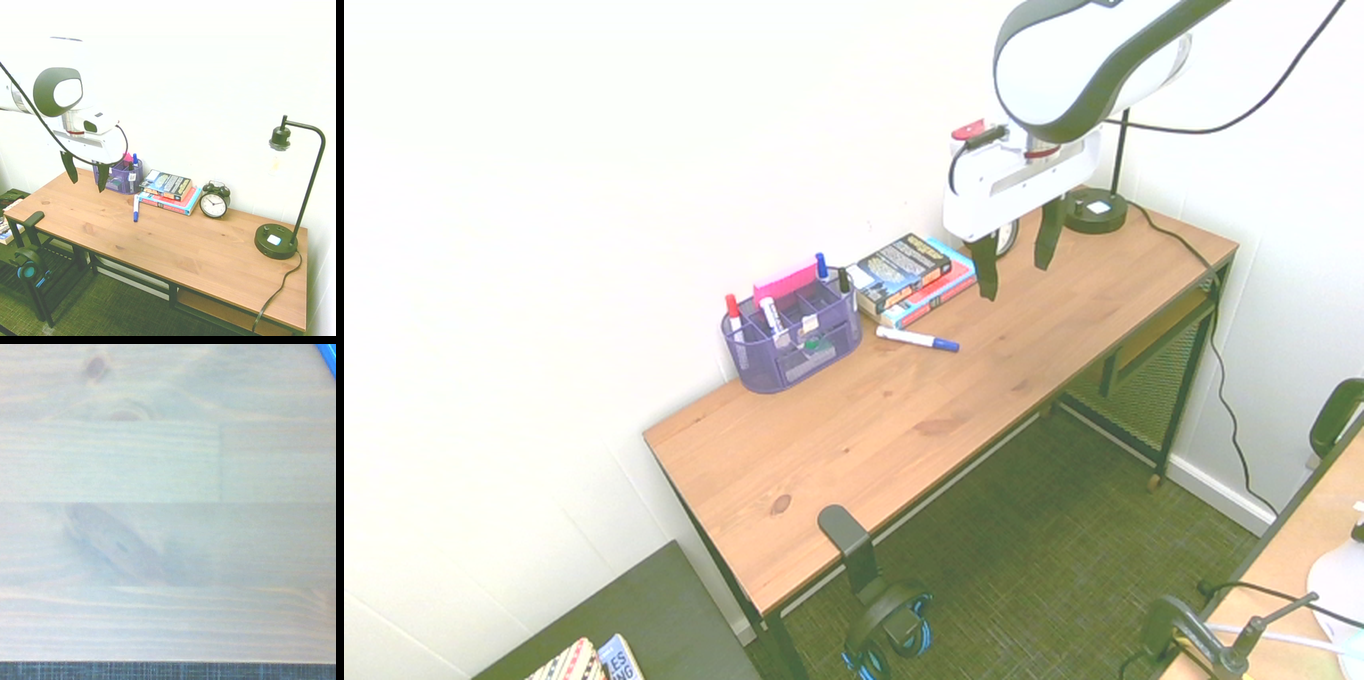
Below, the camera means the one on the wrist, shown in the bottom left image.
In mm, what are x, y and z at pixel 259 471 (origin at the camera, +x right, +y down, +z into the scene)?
(50, -22, 374)

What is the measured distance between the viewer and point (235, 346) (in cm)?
37.6

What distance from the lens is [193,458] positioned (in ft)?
1.24

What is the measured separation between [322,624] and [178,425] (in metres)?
0.13

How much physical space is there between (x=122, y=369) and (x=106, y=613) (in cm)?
13.4

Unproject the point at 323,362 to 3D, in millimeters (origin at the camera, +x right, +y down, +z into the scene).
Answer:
(85, -82, 372)

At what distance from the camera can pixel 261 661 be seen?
37.1 centimetres

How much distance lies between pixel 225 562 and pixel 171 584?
0.03 meters

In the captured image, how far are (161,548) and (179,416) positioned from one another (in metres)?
0.07

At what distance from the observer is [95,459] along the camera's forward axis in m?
0.38

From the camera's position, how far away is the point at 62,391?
1.255 ft

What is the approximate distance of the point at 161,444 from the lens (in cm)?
37.8

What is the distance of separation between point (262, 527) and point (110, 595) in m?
0.09

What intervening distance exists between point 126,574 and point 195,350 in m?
0.13

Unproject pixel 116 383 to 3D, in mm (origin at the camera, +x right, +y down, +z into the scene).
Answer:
(-28, -71, 380)

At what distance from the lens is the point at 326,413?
37.2cm

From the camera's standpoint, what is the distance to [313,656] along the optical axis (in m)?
0.37

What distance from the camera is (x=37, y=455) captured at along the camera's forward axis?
0.38 metres
